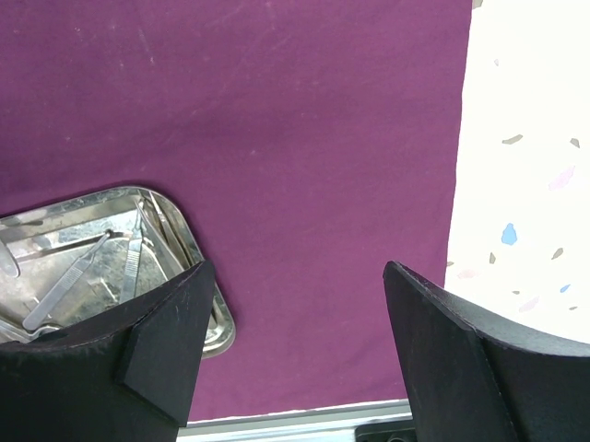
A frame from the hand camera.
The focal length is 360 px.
Prompt: Horizontal alignment with the tray located at (43, 239) requires moving which way, left or right?
1. right
2. left
Response: 2

Prompt: How far forward of the tool tip is the tray located at (43, 239), along the tool axis?
1. 8 mm
2. 76 mm
3. 36 mm
4. 17 mm
Response: 2

